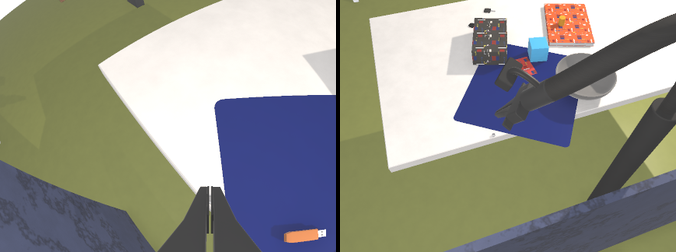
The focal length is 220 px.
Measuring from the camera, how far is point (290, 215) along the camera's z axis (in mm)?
203

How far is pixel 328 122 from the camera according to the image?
0.24 metres

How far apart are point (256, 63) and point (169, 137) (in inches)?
7.08

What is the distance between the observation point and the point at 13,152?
4.375ft

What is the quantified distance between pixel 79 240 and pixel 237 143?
1.412 ft

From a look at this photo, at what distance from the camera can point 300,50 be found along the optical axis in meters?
0.31

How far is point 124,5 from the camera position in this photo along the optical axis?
192.4cm

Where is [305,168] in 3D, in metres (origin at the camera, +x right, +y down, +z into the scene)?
(0.165, 0.050, 0.224)

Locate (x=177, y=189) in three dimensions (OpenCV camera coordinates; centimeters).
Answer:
(4.0, 30.4, 102.8)

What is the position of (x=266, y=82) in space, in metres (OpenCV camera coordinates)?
(0.142, -0.066, 0.292)

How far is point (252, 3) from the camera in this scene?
395 millimetres

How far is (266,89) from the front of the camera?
0.29m

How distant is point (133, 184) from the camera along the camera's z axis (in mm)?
1078

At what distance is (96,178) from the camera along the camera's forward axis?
112.7 cm

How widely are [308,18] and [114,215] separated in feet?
2.99
